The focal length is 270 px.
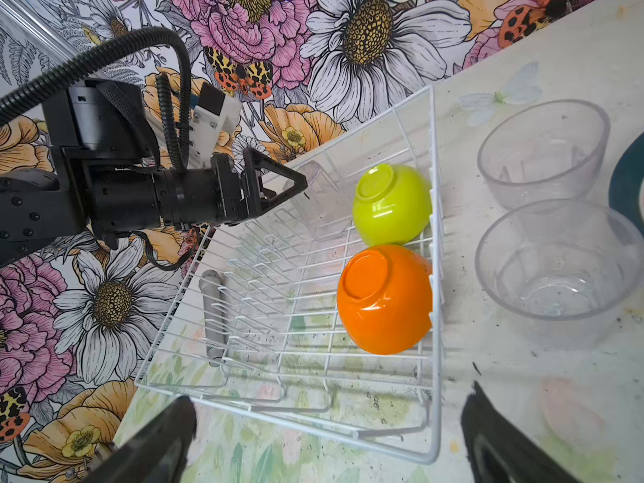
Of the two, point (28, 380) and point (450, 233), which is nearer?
point (450, 233)

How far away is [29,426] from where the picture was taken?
0.548m

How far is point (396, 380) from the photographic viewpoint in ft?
0.901

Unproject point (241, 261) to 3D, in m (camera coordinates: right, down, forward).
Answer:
(-0.184, 0.044, 0.626)

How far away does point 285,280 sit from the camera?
1.602ft

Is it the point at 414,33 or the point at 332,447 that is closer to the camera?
the point at 332,447

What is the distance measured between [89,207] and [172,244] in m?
0.613

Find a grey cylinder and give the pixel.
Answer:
[217, 313]

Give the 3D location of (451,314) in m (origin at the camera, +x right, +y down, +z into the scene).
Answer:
(0.135, 0.071, 0.275)

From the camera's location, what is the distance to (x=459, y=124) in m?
0.415

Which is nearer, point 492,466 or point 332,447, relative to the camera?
point 492,466

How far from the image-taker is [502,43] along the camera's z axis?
45.9cm

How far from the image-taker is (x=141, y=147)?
0.258m

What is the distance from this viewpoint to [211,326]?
20.19 inches

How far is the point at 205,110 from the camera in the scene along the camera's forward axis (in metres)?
0.303

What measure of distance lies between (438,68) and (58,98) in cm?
54.7

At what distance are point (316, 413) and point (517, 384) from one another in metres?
0.209

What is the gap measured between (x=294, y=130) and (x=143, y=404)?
2.269 feet
